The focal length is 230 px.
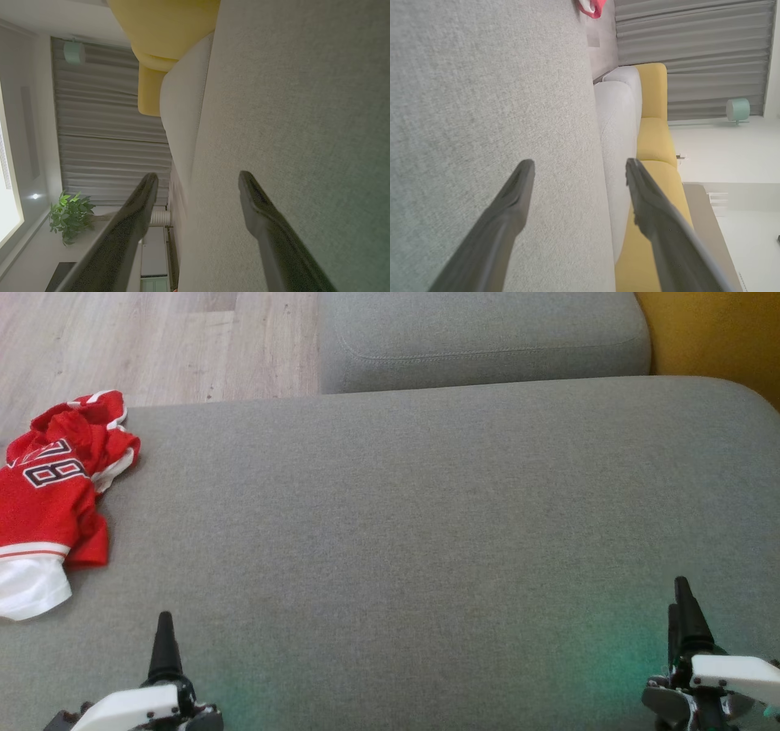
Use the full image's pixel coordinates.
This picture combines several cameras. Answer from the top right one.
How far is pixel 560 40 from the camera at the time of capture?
0.796 ft

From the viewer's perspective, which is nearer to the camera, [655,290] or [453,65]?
[453,65]

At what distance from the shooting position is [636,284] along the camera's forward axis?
0.826m

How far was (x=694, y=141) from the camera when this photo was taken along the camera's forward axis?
2.832 metres

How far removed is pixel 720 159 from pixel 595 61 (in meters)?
1.576

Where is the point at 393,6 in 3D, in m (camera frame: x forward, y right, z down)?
(0.089, -0.080, -0.058)

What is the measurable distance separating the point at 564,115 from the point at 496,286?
19.2 cm

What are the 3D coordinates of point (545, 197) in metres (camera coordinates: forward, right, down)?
(0.197, -0.035, 0.045)

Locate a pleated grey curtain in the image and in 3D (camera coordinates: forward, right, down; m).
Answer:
(696, 40), at (3.272, 1.588, -1.515)

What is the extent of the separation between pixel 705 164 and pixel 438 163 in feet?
8.180

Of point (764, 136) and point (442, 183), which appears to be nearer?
point (442, 183)

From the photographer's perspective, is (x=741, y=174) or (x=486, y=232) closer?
(x=486, y=232)

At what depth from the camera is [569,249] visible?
242 mm

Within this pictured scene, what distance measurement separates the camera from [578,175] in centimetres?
27.7

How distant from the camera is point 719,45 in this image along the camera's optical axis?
323.4cm

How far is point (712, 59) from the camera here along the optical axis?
3317mm

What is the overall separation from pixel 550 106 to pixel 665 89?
2871 mm

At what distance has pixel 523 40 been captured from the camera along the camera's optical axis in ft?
0.570
